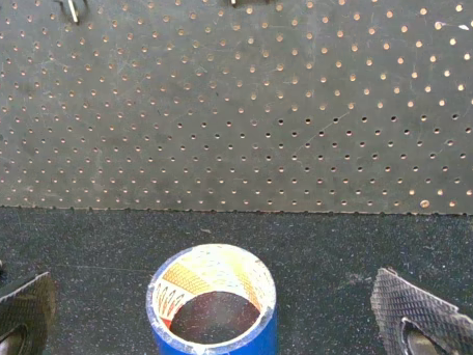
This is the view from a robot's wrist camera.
Q1. Direction check: does moving the pegboard located at [342, 97] to the tape roll mean going left or right in the image?
A1. left

Q2. Which direction on screen, down or up, brings the tape roll to the pegboard located at [342, 97]?
A2. up

Q3. Would the gripper's fingertips be past the pegboard located at [342, 97] after a 0.1m push forward? Write 1 for yes and 0 for no.
A3. 0

